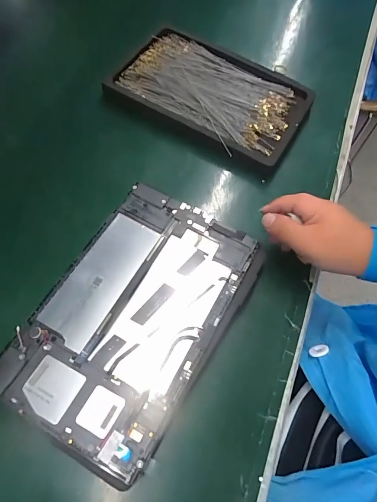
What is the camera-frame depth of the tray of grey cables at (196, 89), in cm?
45.4
